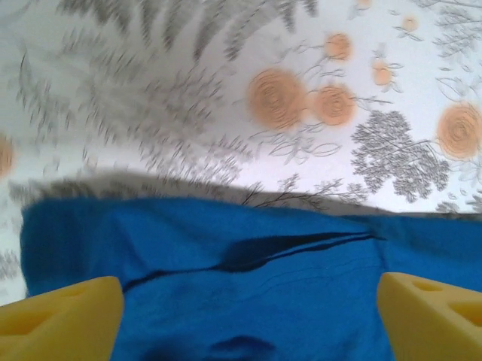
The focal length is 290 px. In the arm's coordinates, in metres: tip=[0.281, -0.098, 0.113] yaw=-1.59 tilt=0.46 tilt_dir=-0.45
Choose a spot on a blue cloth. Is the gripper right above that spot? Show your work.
Blue cloth: pixel (227, 282)
Where the gripper would land: (220, 234)
Error right in the picture ~ 0.004 m
Error up in the picture ~ -0.027 m
Picture right, in the arm's axes = (cos(yaw), sin(yaw)) = (cos(-1.59), sin(-1.59)) = (-0.019, -1.000)
Picture up, in the arm's axes = (-sin(yaw), cos(yaw)) = (1.000, -0.019)
Move = error right * picture right + error up * picture up = 0.004 * (-0.019, -1.000) + (-0.027) * (1.000, -0.019) = (-0.027, -0.003) m
Target = tip + move = (0.281, -0.098) + (-0.027, -0.003) = (0.254, -0.101) m
Distance to move = sqrt((-0.027)**2 + (-0.003)**2) = 0.027 m
Lined up (within 0.02 m)? 0.027 >= 0.02, so no
